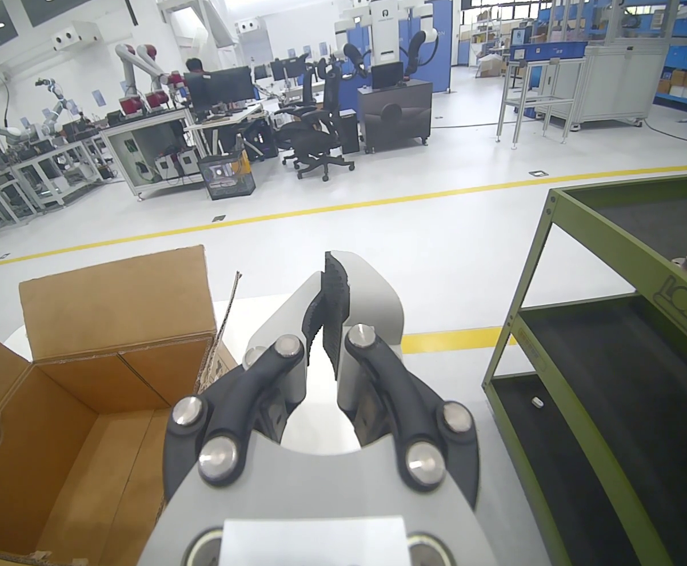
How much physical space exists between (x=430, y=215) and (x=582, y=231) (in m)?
1.611

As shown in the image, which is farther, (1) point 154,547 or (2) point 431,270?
(2) point 431,270

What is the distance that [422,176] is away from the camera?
253.0 cm

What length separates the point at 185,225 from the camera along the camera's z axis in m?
2.496

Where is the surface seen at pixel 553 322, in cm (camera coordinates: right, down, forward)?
(51.1, 9.7, 67.6)

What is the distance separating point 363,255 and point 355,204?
71.4 centimetres

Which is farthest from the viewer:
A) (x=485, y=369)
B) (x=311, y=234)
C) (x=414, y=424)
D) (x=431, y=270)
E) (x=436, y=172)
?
(x=436, y=172)

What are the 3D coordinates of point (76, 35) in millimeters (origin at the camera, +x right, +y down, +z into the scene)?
(-4391, -4087, 3641)

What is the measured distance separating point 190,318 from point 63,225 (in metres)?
4.286

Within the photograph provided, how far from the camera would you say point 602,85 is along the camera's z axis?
2608 millimetres

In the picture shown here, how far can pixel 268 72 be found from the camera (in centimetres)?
409.1

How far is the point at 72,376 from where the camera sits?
377mm

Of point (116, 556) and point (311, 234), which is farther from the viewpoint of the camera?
point (311, 234)

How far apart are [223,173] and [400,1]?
8.843 ft

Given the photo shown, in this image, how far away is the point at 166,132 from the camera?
10.134 ft

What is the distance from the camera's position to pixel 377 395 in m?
0.081

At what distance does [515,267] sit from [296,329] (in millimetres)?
1666

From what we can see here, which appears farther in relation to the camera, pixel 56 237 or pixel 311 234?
pixel 56 237

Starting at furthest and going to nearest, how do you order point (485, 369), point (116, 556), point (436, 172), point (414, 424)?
1. point (436, 172)
2. point (485, 369)
3. point (116, 556)
4. point (414, 424)

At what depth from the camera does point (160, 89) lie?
307.3 cm

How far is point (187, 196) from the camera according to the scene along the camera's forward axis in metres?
3.079

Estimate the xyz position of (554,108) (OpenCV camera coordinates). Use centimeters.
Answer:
(240.5, -197.3, 297.4)

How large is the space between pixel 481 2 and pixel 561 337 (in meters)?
7.478
